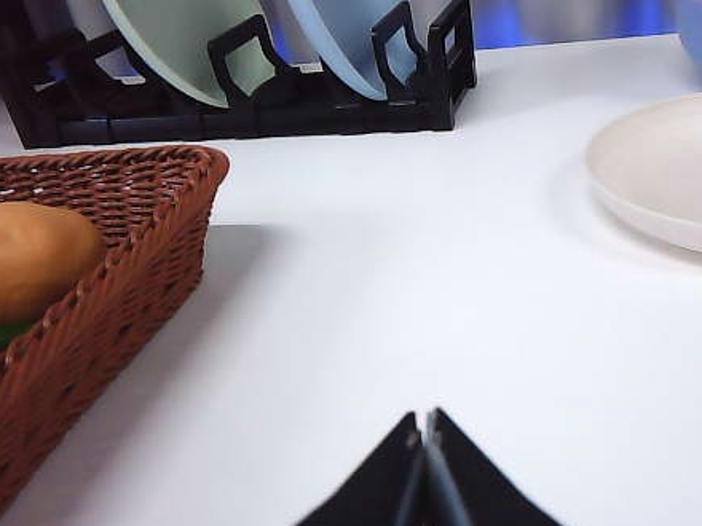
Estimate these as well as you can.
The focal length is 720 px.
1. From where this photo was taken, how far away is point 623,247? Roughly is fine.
Around 38 cm.
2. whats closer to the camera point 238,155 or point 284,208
Point 284,208.
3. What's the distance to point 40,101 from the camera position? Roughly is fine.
Around 70 cm.
